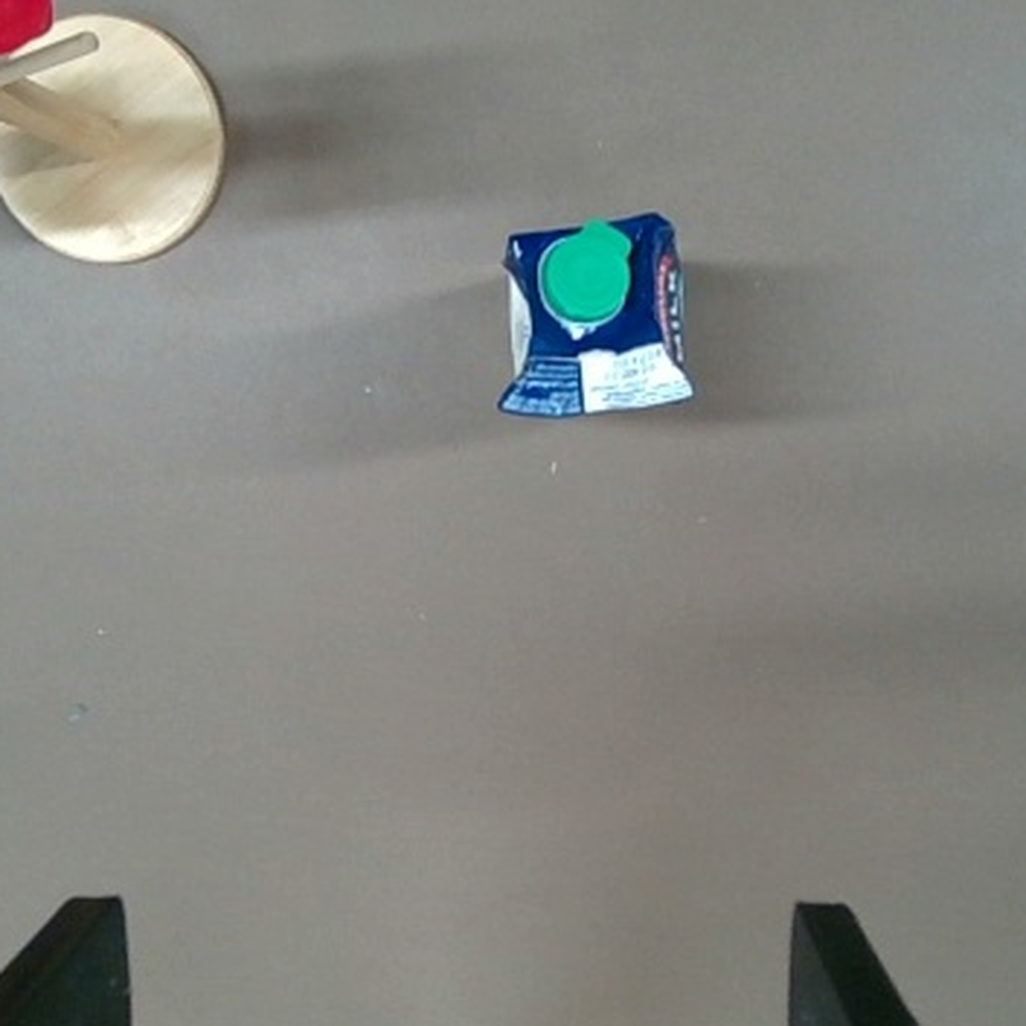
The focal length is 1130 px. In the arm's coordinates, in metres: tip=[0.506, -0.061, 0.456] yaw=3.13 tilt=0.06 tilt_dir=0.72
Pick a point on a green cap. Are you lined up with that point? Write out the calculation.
Green cap: pixel (588, 263)
Where the gripper would land: (550, 549)
Gap right in the picture ≈ 0.023 m
Gap up in the picture ≈ 0.129 m
Picture right, in the arm's axes = (cos(yaw), sin(yaw)) = (cos(3.13), sin(3.13)) = (-1.000, 0.012)
Picture up, in the arm's axes = (-sin(yaw), cos(yaw)) = (-0.012, -1.000)
Move = gap right * picture right + gap up * picture up = 0.023 * (-1.000, 0.012) + 0.129 * (-0.012, -1.000) = (-0.025, -0.129) m
Goal = tip + move = (0.506, -0.061) + (-0.025, -0.129) = (0.481, -0.190) m
Length of the move = sqrt((-0.025)^2 + (-0.129)^2) = 0.131 m
Lined up (within 0.02 m)? 0.131 >= 0.02, so no
